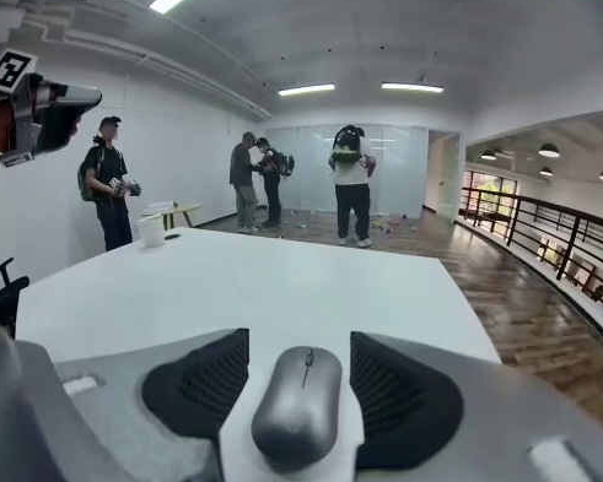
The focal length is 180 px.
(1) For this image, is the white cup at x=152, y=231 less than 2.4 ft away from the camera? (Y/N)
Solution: Y
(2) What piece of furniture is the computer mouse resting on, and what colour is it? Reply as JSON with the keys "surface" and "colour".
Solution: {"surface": "table", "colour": "white"}
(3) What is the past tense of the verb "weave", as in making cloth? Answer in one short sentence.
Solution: The past tense of "weave" is "wove".
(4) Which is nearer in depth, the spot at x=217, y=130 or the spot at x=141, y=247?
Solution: The spot at x=141, y=247
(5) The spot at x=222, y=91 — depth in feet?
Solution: 8.3 ft
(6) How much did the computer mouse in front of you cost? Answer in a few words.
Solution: Can't tell from the photo.
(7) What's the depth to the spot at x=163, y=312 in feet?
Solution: 0.7 ft
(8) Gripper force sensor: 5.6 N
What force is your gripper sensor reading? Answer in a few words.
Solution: 5.6 N
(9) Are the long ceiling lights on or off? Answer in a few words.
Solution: They are on.
